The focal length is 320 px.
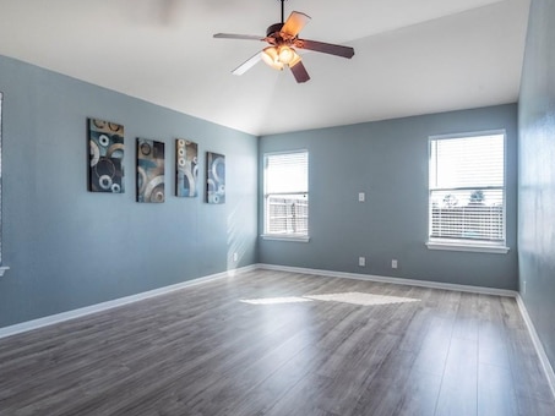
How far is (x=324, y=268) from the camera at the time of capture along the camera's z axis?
5.71 meters

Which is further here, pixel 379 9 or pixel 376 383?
pixel 379 9

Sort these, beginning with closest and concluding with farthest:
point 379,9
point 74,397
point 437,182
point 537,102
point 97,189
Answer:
point 74,397
point 537,102
point 379,9
point 97,189
point 437,182

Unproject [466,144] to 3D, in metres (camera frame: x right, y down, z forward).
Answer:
(2.71, -0.90, 4.71)

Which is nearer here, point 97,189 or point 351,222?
point 97,189

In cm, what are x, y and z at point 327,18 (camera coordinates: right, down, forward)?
(50, -188, 326)

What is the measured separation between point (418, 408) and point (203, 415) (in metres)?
1.23

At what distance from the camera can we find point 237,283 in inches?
199

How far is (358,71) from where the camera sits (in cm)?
436

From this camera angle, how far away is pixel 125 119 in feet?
13.2

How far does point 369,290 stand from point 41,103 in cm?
452

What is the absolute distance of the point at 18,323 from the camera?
3.04 meters

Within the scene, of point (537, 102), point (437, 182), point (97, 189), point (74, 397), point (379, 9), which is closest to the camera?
point (74, 397)

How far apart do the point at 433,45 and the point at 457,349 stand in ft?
10.5

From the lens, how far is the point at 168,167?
460 cm

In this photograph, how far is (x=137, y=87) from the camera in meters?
3.99

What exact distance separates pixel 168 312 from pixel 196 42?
2.98m

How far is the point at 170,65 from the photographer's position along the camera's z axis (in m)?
3.81

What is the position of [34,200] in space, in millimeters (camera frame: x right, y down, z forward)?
(-2394, -75, 3179)

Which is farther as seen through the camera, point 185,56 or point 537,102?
point 185,56

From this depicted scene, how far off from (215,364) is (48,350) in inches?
57.2

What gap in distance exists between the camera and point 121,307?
3826mm

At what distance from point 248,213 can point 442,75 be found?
3758mm
